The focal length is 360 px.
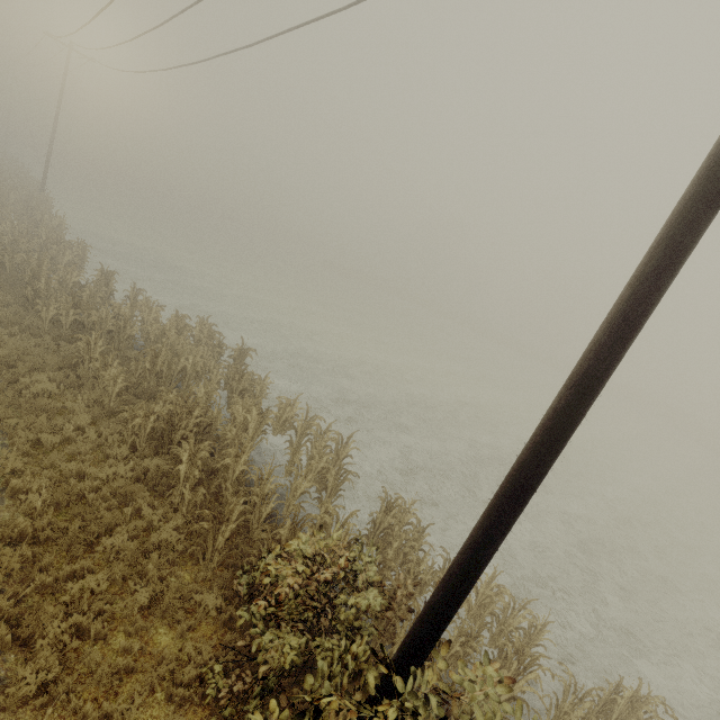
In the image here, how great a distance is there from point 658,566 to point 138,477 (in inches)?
745

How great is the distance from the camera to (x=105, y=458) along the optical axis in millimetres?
9000

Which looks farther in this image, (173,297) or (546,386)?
(546,386)

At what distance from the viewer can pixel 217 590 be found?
7004mm

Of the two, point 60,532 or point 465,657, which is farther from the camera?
point 465,657

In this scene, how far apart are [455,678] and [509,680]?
0.71 m

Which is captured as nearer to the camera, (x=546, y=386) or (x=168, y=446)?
(x=168, y=446)

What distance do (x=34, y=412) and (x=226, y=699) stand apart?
8.25 metres

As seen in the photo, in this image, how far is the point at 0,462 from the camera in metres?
7.21

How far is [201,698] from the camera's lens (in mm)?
5449

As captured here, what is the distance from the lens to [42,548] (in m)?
6.38

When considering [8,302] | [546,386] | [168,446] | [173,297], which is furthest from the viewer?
[546,386]

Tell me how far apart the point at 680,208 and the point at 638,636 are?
13.4 meters

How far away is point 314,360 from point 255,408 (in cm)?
1060

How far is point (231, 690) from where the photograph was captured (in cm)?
566

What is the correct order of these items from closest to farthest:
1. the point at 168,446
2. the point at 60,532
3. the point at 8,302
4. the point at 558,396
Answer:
the point at 558,396, the point at 60,532, the point at 168,446, the point at 8,302

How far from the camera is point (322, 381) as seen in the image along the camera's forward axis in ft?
61.7

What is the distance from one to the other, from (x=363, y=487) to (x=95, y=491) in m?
7.37

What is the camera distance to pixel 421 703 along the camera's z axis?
3.49 m
